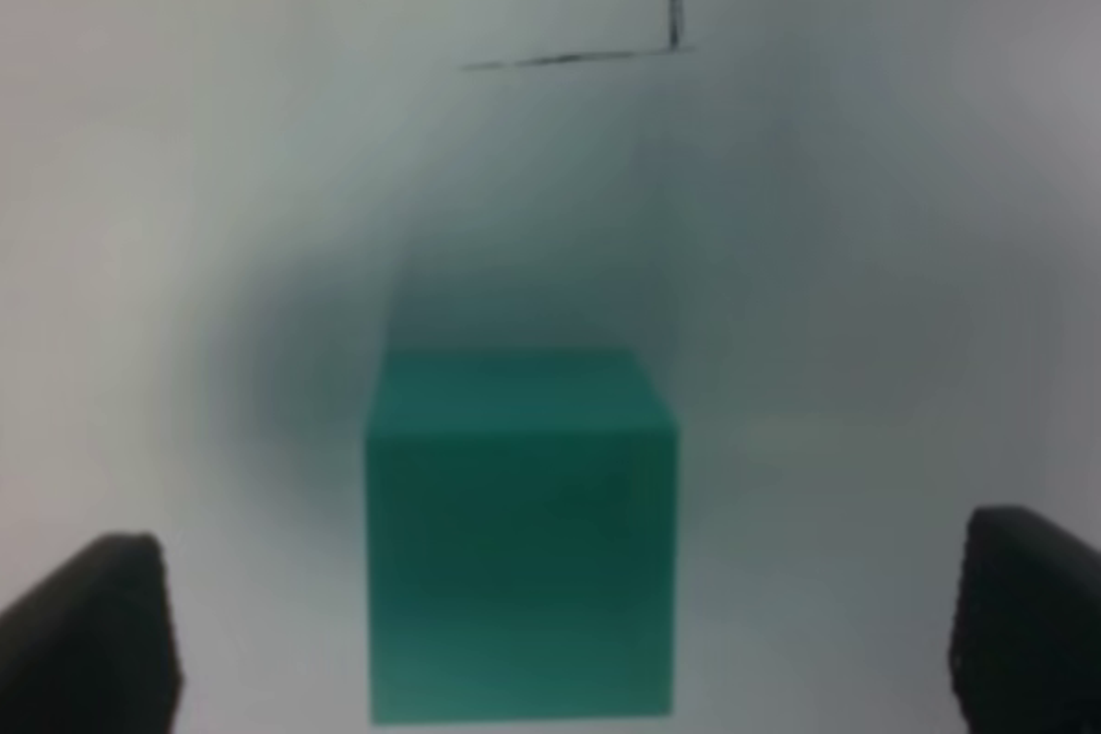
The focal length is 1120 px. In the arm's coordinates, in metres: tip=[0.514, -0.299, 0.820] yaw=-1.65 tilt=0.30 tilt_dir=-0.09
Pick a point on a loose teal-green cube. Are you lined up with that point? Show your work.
Loose teal-green cube: at (519, 532)
Where the gripper would land: (528, 519)
Offset right in the picture ≈ -0.001 m
Offset up in the picture ≈ -0.002 m
Picture right, in the arm's axes = (cos(yaw), sin(yaw)) = (cos(-1.65), sin(-1.65)) = (-0.079, -0.997)
Picture up, in the arm's axes = (-sin(yaw), cos(yaw)) = (0.997, -0.079)
Move = offset right × picture right + offset up × picture up = -0.001 × (-0.079, -0.997) + (-0.002) × (0.997, -0.079) = (-0.002, 0.001) m
New position = tip + move = (0.514, -0.299) + (-0.002, 0.001) = (0.512, -0.298) m
Distance to move = √((-0.002)² + 0.001²) = 0.002 m
Lined up (within 0.02 m)? 0.002 < 0.02, so yes
